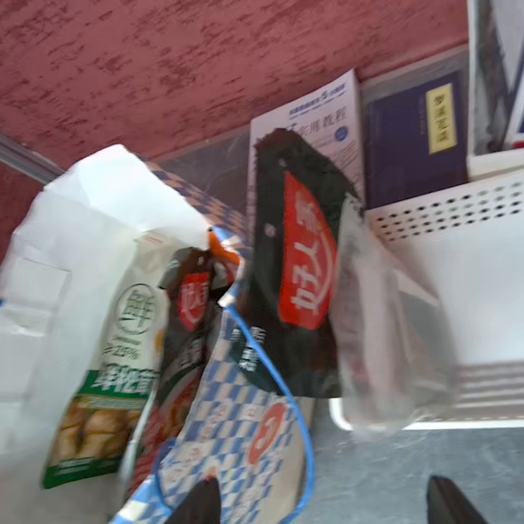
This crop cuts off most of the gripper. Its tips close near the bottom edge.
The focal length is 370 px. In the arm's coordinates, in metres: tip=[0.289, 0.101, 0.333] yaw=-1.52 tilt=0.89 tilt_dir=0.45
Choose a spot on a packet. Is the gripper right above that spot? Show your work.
Packet: at (298, 268)
Spot straight below the gripper: (458, 450)
Gap right in the image ≈ -0.063 m
Gap up in the image ≈ 0.110 m
Image right, in the arm's axes = (cos(yaw), sin(yaw)) = (cos(-1.52), sin(-1.52)) = (0.051, -0.999)
Image up, in the arm's axes = (-sin(yaw), cos(yaw)) = (0.999, 0.051)
Move = gap right × image right + gap up × image up = -0.063 × (0.051, -0.999) + 0.110 × (0.999, 0.051) = (0.107, 0.069) m
Target = tip + move = (0.289, 0.101) + (0.107, 0.069) = (0.396, 0.170) m
Length of the move = √(0.107² + 0.069²) = 0.127 m
Lined up (within 0.02 m)? 0.127 ≥ 0.02, so no
